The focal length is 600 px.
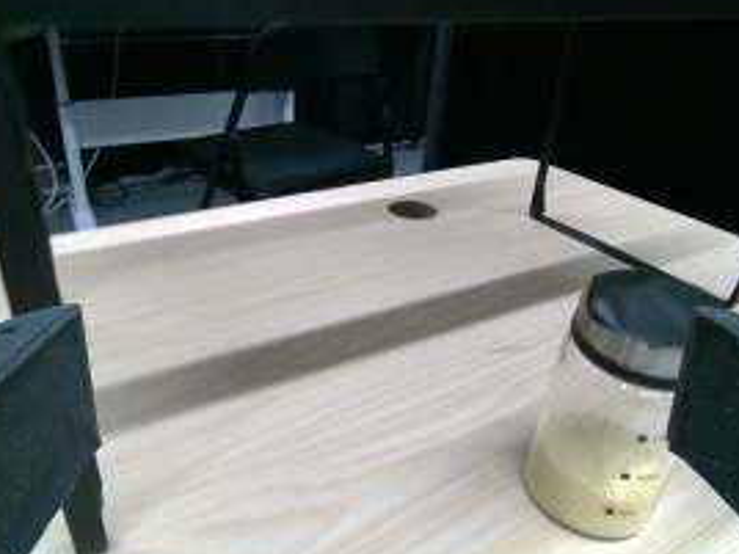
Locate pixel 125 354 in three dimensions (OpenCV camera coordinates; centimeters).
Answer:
(-15.1, 4.8, 35.9)

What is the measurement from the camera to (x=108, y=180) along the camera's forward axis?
7.311 ft

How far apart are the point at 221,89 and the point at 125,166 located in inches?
19.35

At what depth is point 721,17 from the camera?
0.976ft

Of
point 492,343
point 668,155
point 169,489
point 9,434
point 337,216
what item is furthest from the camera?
point 668,155

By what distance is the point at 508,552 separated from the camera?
0.851 ft

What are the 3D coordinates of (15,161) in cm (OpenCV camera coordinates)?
(-9.6, -3.2, 15.6)

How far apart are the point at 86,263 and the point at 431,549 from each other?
344 mm

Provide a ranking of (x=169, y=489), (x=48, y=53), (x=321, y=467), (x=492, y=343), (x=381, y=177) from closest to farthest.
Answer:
(x=169, y=489)
(x=321, y=467)
(x=492, y=343)
(x=381, y=177)
(x=48, y=53)

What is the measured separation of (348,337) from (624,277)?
0.188 metres

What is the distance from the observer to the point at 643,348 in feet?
0.730

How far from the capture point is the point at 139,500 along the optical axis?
265 mm

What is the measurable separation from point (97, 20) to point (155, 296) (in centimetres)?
29.0

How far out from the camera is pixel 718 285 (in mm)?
502

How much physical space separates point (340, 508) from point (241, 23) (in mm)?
206

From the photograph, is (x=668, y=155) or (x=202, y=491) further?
(x=668, y=155)

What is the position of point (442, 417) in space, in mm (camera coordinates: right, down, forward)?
(40, 78, 333)

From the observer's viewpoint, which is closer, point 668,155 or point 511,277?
point 511,277

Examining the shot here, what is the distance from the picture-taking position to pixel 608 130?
1.406m

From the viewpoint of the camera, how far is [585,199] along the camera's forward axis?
0.661 metres

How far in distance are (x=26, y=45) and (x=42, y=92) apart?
5.86 inches

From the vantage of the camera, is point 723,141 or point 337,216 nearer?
point 337,216

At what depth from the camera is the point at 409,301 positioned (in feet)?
1.449
